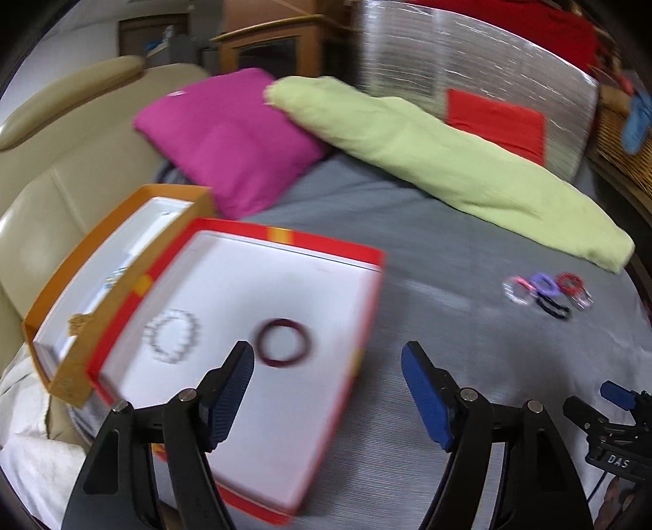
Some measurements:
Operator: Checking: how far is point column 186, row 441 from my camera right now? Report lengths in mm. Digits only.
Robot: 50
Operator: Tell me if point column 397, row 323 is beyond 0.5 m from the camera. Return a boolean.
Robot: false
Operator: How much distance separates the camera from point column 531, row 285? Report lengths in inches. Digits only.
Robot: 10.4
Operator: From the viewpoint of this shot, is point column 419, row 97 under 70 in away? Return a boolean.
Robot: true
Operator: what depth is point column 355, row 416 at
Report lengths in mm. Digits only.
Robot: 177
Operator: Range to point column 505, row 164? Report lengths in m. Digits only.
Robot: 0.355
